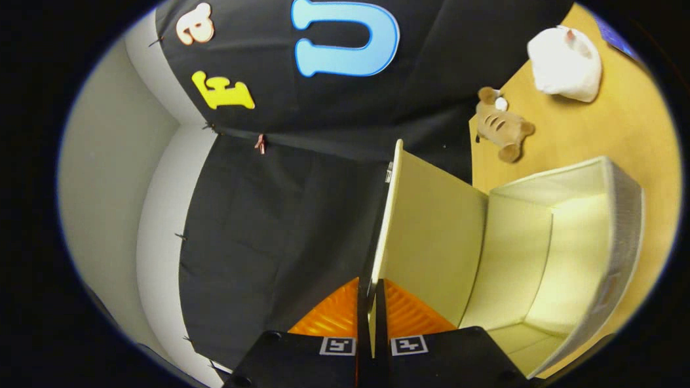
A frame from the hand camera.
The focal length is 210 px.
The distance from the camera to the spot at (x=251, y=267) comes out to 900 millimeters.
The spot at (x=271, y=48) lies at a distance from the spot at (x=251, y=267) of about 1014 millimeters.
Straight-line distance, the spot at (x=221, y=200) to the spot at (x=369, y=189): 769 millimeters.
